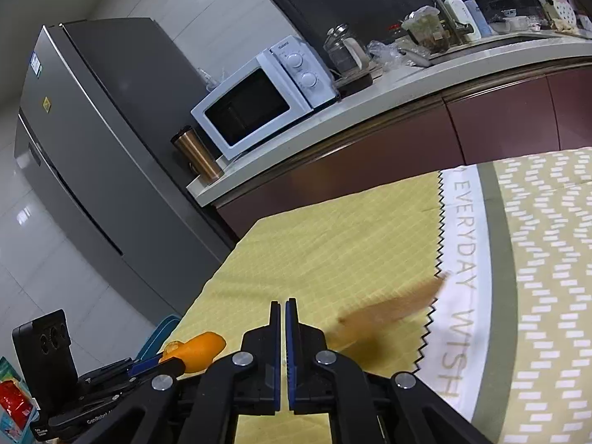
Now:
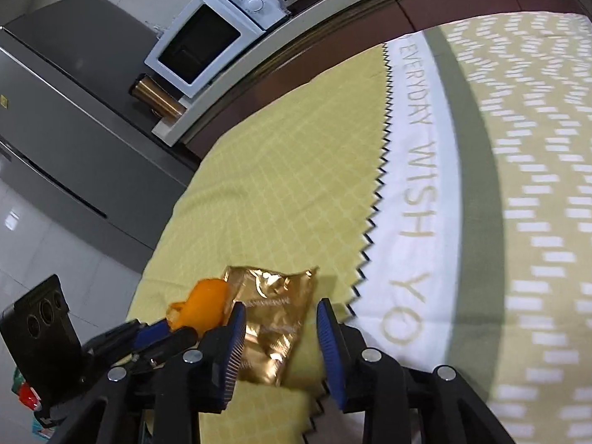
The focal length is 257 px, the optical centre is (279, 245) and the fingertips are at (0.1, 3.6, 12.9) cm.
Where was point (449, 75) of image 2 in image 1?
[496, 229]
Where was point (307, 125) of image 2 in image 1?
[356, 250]
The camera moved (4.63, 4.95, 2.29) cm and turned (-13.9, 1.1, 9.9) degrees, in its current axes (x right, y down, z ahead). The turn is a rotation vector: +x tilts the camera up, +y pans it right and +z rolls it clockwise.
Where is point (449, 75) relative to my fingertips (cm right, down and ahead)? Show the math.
Match in image 1: (496, 229)
Lens distortion: too large to triangulate
Estimated depth ≈ 13.8 cm
Right of the camera ≈ 13.7 cm
Down from the camera ≈ -13.8 cm
From the fingertips = (right, down, depth) - fingertips = (13.7, -13.8, 13.8) - (0.1, 3.6, 12.9) = (13.6, -17.4, 0.9) cm
Would closing now pinch that exact spot? no
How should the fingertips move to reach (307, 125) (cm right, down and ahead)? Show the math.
Match in image 1: (356, 250)
Lens distortion: too large to triangulate
Estimated depth ≈ 24.1 cm
Right of the camera ≈ 2.8 cm
Down from the camera ≈ -12.2 cm
From the fingertips = (right, down, depth) - fingertips = (2.8, -12.2, 24.1) - (0.1, 3.6, 12.9) = (2.7, -15.8, 11.2) cm
Would closing now pinch that exact spot? no
